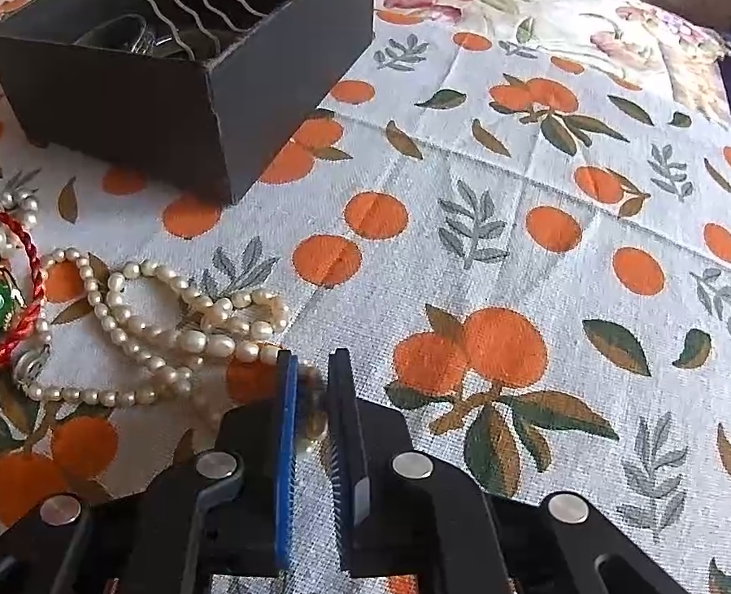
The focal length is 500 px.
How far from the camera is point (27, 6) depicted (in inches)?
5.98

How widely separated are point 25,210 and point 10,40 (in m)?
0.067

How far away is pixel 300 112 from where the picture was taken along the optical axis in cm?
18.2

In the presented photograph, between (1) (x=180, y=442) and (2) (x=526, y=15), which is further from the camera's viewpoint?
(2) (x=526, y=15)

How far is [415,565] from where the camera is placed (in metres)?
0.071

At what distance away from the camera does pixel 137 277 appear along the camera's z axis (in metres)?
0.146

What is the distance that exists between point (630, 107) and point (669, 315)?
0.395ft

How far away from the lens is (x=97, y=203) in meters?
0.163

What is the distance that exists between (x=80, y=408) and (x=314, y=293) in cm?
7.6

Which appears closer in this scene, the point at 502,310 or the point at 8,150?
the point at 502,310

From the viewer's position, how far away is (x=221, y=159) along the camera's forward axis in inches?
5.68

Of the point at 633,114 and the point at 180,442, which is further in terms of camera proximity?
the point at 633,114

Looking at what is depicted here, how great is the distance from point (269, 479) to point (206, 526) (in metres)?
0.014

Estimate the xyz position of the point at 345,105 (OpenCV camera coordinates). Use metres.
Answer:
(-0.007, -0.080, 0.199)

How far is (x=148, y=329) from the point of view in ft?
0.442

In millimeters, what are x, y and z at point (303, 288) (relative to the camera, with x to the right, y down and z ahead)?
(-18, -2, 148)

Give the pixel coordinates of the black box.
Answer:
(185,54)

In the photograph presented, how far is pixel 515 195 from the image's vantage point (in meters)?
0.174

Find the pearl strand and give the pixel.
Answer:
[169,323]
